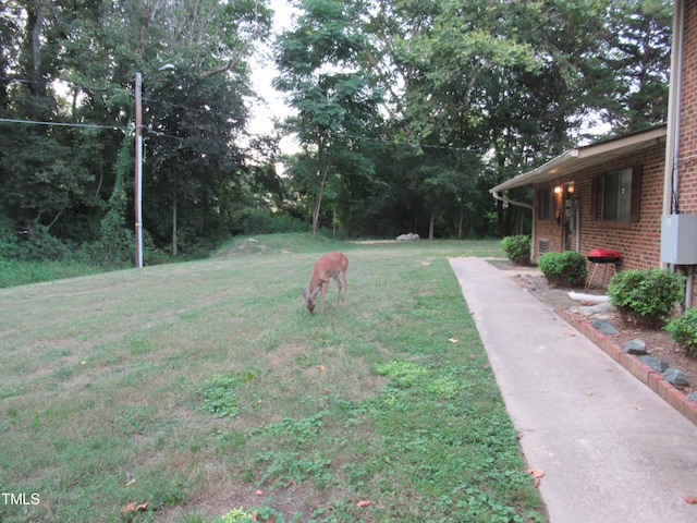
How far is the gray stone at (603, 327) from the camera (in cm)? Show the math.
Edges: (593, 319), (616, 334)
Real size ≈ 32.9 cm
Size in the image = √((616 − 593)² + (334 − 319)²) = 27 px
Focal length ≈ 460 px
Depth = focal length × real size / size in the image = 460 × 32.9 / 27 = 560.5 cm
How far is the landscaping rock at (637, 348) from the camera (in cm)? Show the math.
Edges: (623, 348), (647, 348)
Real size ≈ 23.0 cm
Size in the image = 647 − 623 = 24 px
Depth = focal length × real size / size in the image = 460 × 23.0 / 24 = 440.8 cm
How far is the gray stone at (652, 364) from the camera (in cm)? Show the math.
Edges: (640, 356), (665, 370)
Real size ≈ 25.3 cm
Size in the image = √((665 − 640)² + (370 − 356)²) = 29 px
Depth = focal length × real size / size in the image = 460 × 25.3 / 29 = 401.3 cm
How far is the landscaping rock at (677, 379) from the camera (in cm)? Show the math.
Edges: (665, 369), (689, 386)
Real size ≈ 23.5 cm
Size in the image = √((689 − 665)² + (386 − 369)²) = 29 px
Depth = focal length × real size / size in the image = 460 × 23.5 / 29 = 372.8 cm
